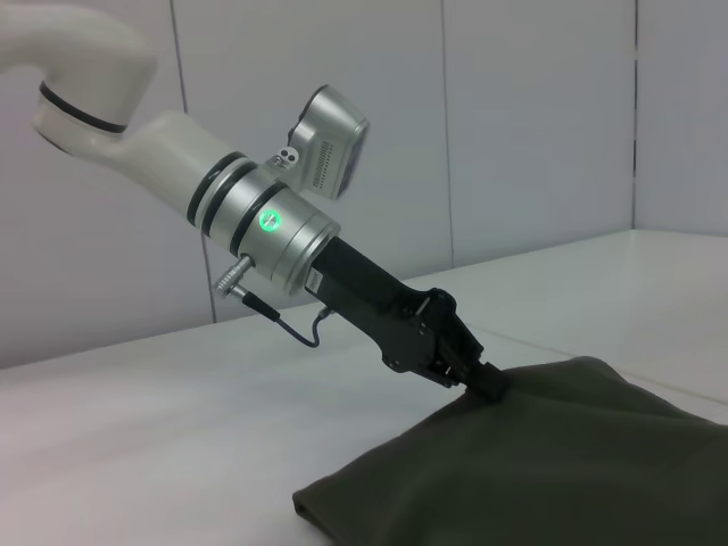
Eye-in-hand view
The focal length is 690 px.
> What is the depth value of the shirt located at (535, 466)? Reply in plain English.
Looking through the camera, the shirt located at (535, 466) is about 423 millimetres away.
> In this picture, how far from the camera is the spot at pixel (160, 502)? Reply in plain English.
The z-distance from the camera to the spot at pixel (160, 502) is 438 millimetres.
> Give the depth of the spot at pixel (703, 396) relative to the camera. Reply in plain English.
From where the picture was taken, the spot at pixel (703, 396) is about 531 millimetres away.
